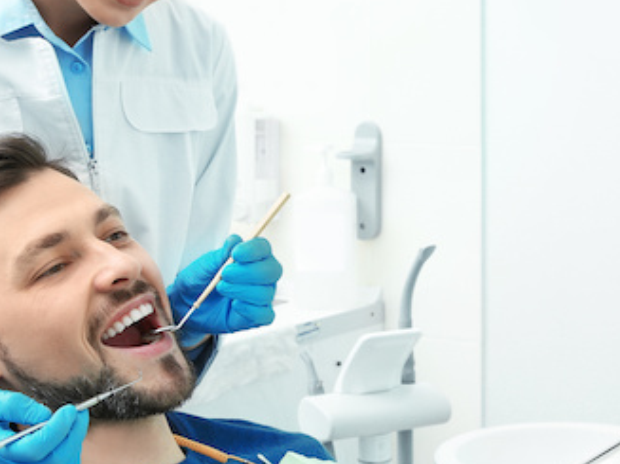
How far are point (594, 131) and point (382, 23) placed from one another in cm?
48

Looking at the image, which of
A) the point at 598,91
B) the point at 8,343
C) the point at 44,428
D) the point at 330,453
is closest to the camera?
the point at 44,428

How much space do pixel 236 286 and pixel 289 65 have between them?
1.19m

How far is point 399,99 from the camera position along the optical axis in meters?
2.34

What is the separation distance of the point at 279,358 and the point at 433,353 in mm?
376

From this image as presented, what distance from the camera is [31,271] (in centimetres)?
124

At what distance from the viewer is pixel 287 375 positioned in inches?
84.9

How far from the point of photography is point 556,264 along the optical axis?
7.12ft

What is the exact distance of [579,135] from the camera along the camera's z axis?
6.94 feet

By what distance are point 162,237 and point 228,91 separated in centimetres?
23

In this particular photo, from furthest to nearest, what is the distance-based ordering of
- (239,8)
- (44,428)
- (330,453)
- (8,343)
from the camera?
1. (239,8)
2. (330,453)
3. (8,343)
4. (44,428)

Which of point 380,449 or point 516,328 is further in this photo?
point 516,328

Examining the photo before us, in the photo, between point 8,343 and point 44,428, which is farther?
point 8,343

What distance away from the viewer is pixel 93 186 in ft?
4.73

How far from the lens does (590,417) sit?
7.06 feet

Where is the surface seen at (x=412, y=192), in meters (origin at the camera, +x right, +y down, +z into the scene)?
(0.20, -0.08, 2.34)

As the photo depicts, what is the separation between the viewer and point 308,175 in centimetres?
246

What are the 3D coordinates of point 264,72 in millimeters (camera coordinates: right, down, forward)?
(-87, -318, 2489)

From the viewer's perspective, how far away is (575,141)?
6.96 ft

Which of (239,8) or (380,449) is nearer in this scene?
(380,449)

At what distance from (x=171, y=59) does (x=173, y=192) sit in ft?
0.53

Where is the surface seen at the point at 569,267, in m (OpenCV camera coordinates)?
(0.46, 0.06, 2.15)

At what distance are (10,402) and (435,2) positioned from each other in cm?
141
